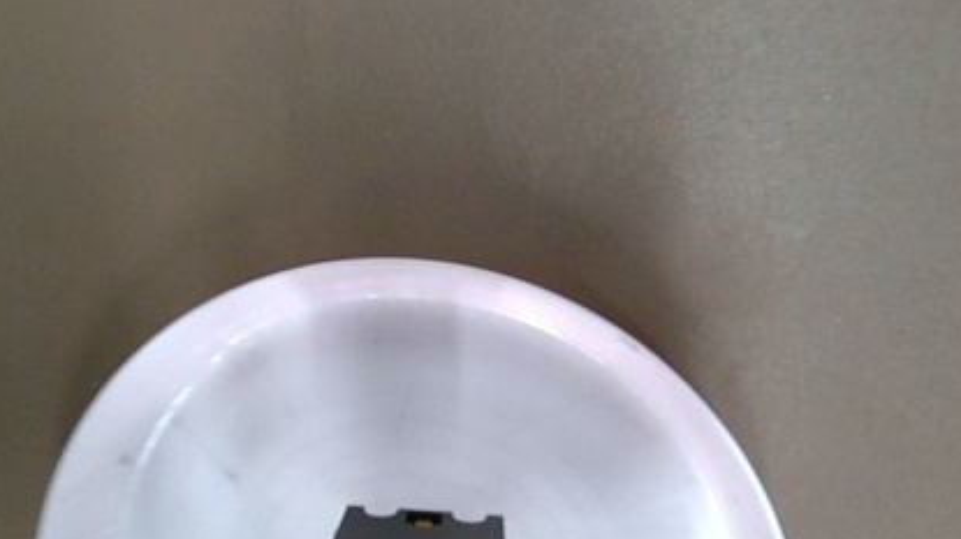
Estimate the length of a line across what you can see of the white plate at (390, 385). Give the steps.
True span ≈ 17.3 cm
Opposite edges: (47, 503), (770, 506)
Span in pixels = sqrt((770 - 47)^2 + (506 - 503)^2) = 723 px
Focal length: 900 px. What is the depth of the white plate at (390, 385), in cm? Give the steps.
Depth = focal length * true span / span in pixels = 900 * 17.3 / 723 = 21.5 cm
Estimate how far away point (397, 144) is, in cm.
20.9
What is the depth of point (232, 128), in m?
0.212
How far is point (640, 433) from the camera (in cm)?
20.4
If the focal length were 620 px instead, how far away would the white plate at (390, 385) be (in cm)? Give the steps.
Depth = focal length * true span / span in pixels = 620 * 17.3 / 723 = 14.8 cm
